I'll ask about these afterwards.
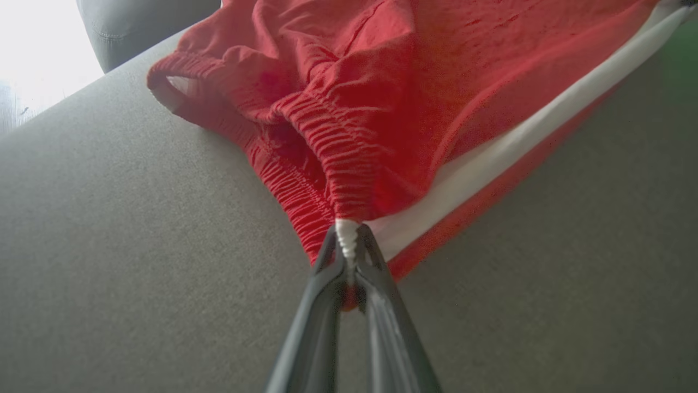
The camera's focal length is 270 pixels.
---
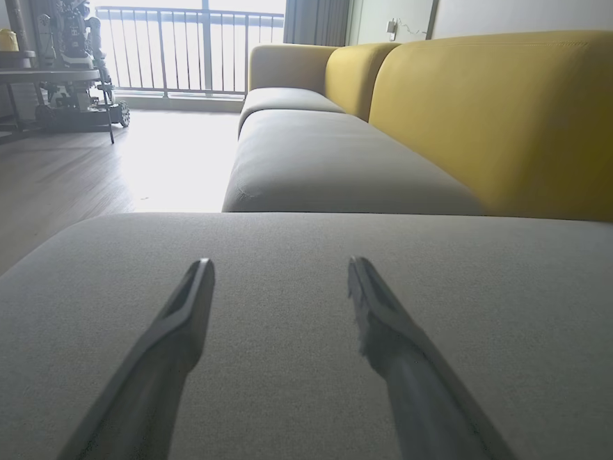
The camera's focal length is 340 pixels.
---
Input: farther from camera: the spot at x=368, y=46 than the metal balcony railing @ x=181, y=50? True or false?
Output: false
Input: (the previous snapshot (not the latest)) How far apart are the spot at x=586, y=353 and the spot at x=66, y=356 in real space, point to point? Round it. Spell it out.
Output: twenty-seven centimetres
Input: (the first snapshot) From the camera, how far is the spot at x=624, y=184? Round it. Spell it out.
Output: fourteen centimetres
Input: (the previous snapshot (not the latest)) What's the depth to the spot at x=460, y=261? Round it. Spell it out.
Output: thirteen centimetres
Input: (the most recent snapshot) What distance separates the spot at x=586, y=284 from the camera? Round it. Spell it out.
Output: thirty-nine centimetres
